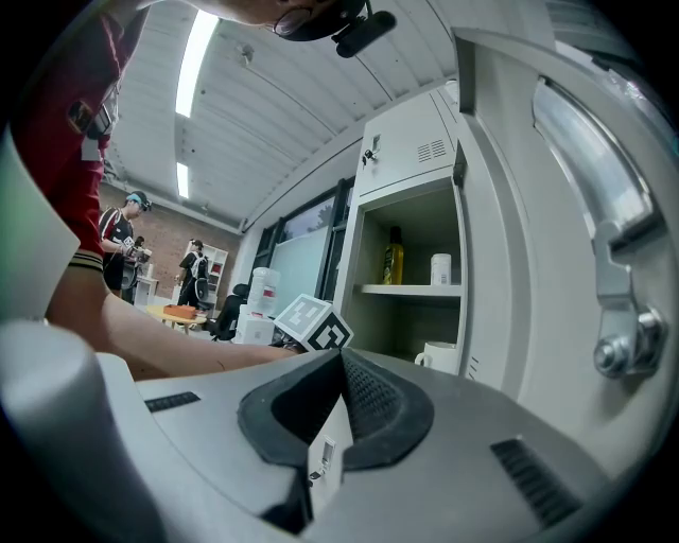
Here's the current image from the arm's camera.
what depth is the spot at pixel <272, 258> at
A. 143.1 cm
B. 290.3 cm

B. 290.3 cm

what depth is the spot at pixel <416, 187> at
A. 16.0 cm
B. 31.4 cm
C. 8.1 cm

B. 31.4 cm

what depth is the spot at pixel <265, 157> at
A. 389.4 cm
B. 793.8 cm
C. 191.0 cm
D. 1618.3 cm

C. 191.0 cm

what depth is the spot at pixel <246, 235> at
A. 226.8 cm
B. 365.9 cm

B. 365.9 cm

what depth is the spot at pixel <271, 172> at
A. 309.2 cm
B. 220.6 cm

B. 220.6 cm

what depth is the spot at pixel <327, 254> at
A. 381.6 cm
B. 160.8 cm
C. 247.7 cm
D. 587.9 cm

B. 160.8 cm

